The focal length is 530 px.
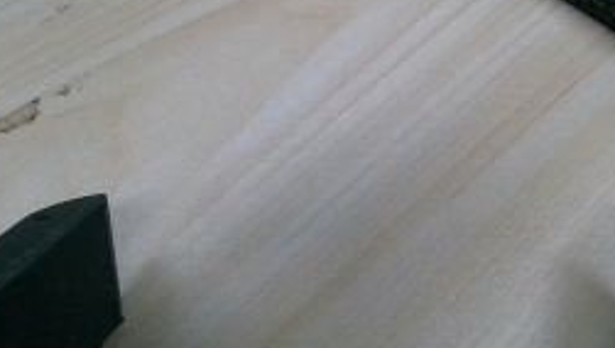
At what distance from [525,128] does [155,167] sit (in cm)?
7.9

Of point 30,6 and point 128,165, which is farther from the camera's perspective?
point 30,6

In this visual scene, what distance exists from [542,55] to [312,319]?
0.265 feet

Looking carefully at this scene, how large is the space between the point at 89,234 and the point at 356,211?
0.164 feet

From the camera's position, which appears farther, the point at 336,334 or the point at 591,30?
the point at 591,30

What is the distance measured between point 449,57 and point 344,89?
1.03 inches

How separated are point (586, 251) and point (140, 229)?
0.285 feet

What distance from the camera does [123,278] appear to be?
101 mm

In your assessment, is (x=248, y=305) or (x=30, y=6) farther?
(x=30, y=6)

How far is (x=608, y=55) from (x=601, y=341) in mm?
67

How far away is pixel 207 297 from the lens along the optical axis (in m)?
0.099

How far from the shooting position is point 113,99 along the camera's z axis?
0.393 feet

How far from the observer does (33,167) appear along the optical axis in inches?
4.42

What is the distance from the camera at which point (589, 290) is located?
3.80 inches

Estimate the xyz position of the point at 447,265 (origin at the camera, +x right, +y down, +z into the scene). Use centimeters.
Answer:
(2.7, 1.7, 10.0)

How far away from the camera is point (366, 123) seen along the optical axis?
0.115 metres

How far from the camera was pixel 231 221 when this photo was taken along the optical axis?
0.105 metres

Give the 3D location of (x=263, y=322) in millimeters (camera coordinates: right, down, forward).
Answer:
(-8, 27, 96)

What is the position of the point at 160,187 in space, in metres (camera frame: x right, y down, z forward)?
(-0.030, 0.003, 0.109)

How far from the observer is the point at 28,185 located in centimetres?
11.1

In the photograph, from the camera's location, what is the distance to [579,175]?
0.353 feet
